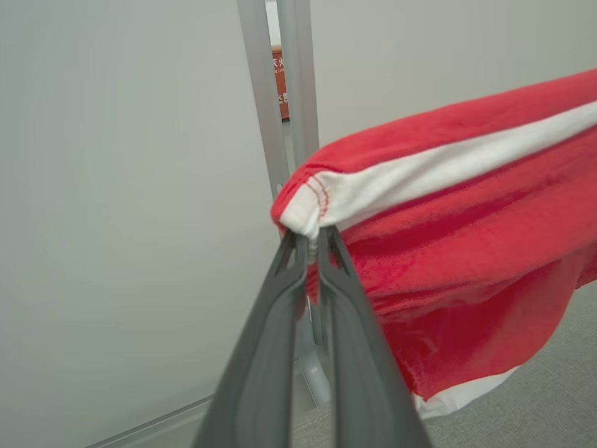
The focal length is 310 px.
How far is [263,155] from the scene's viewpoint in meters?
0.415

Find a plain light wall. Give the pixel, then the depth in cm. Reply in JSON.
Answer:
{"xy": [60, 186], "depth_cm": 35.5}

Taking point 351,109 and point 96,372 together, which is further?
point 96,372

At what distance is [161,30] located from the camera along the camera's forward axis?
30.8 centimetres

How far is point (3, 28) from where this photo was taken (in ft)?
0.874

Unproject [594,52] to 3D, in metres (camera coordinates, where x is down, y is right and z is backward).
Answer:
(-0.297, 0.514, -0.486)

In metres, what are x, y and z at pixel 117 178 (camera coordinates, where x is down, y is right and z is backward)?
(-0.056, -0.223, -0.371)

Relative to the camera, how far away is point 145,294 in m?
0.466

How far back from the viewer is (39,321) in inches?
17.06

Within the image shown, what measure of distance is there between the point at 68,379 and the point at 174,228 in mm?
337

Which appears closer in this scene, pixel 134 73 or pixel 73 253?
pixel 134 73

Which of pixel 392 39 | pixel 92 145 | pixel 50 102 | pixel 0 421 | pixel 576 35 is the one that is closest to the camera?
pixel 50 102

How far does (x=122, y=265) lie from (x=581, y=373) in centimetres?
58.5

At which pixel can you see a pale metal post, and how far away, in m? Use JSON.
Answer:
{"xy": [263, 93], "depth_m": 0.374}

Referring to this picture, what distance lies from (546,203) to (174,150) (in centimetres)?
36.9

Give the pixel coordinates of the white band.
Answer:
(464, 155)

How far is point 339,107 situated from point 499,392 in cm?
38.7

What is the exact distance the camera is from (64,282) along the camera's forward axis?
41.7 cm

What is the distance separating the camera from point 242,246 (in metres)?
0.478

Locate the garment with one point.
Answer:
(495,205)

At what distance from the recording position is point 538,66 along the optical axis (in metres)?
0.467
